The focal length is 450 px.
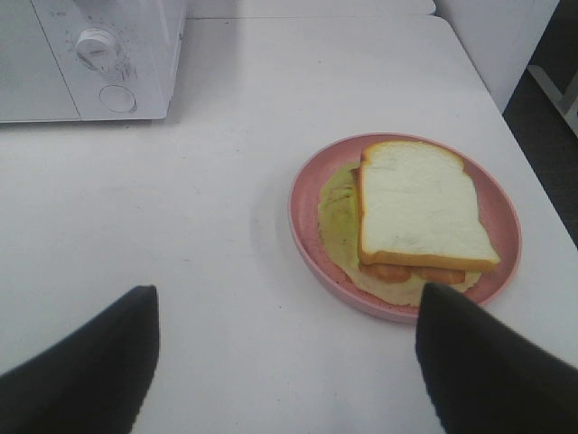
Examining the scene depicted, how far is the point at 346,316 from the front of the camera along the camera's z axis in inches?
14.94

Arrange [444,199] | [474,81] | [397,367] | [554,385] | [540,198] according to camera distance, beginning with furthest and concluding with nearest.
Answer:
1. [474,81]
2. [540,198]
3. [444,199]
4. [397,367]
5. [554,385]

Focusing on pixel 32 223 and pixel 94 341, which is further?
pixel 32 223

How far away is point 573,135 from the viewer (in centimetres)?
161.5

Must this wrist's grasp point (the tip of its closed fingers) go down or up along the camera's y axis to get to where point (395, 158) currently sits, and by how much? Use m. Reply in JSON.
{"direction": "up", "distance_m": 0.070}

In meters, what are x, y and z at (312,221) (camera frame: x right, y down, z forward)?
(0.023, 0.021, 0.430)

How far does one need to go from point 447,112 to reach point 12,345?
1.669ft

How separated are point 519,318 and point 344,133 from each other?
0.860ft

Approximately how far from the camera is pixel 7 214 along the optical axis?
44.0 cm

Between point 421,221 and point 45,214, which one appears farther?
point 45,214

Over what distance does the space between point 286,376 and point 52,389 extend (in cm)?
29.7

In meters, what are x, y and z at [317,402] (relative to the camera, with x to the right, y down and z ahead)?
(0.021, 0.149, 0.335)

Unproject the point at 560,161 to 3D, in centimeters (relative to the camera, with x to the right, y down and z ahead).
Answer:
(91.1, -13.0, 152.8)

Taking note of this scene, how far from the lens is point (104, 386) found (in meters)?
0.087

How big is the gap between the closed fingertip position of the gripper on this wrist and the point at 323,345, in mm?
258

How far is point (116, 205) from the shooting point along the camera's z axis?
1.477ft

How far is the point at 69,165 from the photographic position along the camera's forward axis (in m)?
0.484

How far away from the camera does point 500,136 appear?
1.747ft

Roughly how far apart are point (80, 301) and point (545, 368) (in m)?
0.381

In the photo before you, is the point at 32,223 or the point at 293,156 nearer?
the point at 32,223

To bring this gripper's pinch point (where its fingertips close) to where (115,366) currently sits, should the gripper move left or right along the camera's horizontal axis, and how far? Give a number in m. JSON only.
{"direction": "left", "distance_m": 0.035}

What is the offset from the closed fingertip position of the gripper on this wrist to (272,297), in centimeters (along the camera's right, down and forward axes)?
(-1.4, 5.2, 26.9)

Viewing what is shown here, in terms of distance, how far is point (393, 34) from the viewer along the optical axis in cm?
66.7

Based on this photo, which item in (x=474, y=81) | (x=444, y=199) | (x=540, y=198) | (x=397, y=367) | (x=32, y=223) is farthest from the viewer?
(x=474, y=81)

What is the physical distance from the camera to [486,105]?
56.8cm

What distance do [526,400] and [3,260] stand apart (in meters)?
0.446

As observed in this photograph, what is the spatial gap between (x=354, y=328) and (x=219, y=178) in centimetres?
20.8
